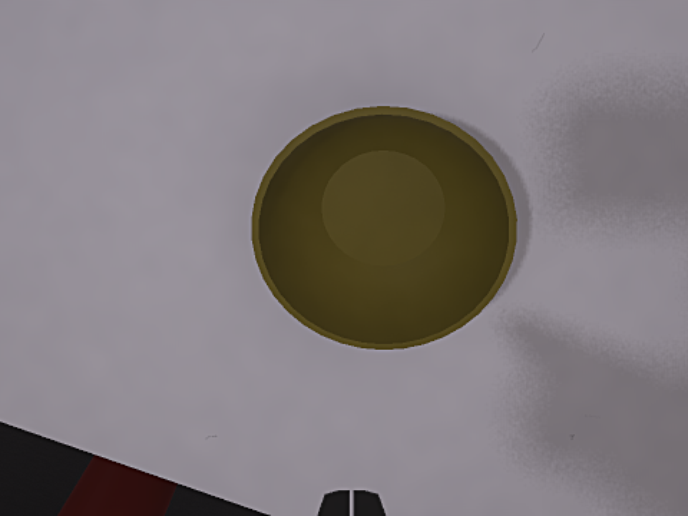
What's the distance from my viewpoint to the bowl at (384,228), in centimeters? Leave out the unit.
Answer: 26.6
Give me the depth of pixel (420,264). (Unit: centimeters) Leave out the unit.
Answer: 27.0
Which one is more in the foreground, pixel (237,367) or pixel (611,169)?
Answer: pixel (611,169)
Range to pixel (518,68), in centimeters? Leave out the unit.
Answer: 23.7
